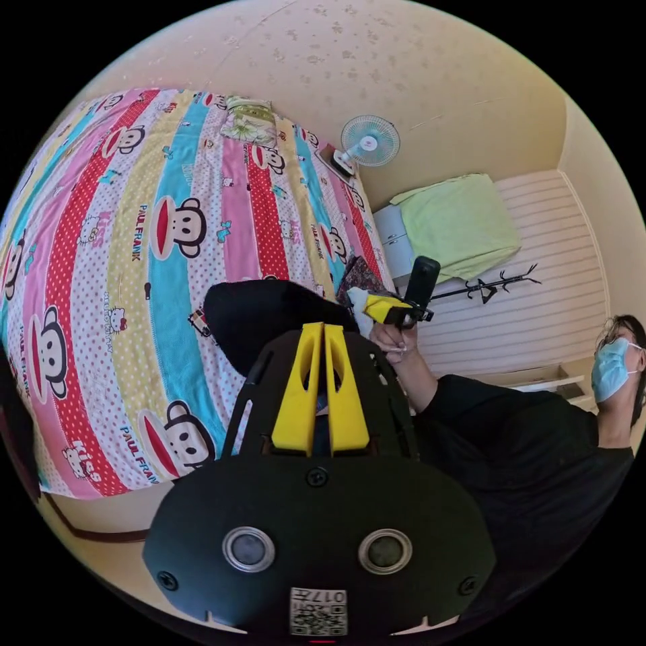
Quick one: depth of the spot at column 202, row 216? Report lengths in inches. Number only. 16.7
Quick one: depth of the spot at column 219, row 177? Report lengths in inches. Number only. 18.0
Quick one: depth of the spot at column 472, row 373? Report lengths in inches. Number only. 69.6
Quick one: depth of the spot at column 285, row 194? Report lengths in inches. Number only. 25.4
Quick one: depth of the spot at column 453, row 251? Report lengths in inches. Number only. 54.7
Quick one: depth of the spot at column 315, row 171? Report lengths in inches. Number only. 31.7
